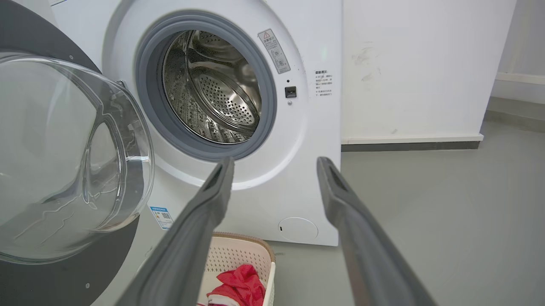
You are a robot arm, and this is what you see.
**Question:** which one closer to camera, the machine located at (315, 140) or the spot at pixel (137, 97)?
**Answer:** The machine located at (315, 140)

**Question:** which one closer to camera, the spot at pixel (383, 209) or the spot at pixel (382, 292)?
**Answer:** The spot at pixel (382, 292)

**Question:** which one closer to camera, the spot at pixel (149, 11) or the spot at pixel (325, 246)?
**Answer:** The spot at pixel (149, 11)

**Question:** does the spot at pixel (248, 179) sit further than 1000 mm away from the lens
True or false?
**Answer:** False

